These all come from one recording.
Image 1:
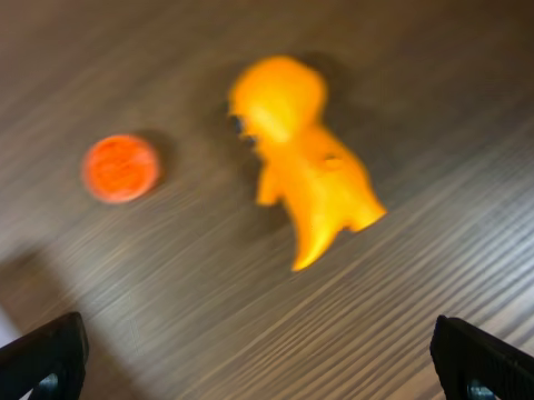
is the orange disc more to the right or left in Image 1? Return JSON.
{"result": "left"}
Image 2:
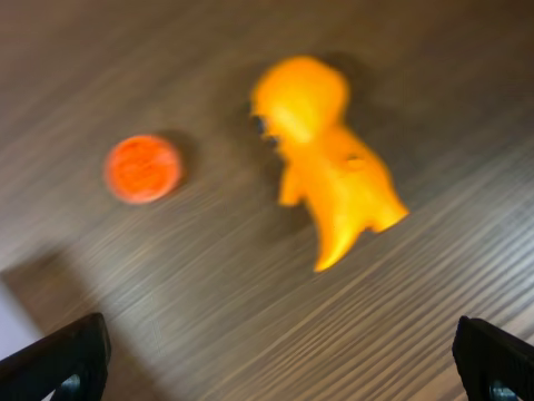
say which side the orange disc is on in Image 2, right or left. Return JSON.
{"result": "left"}
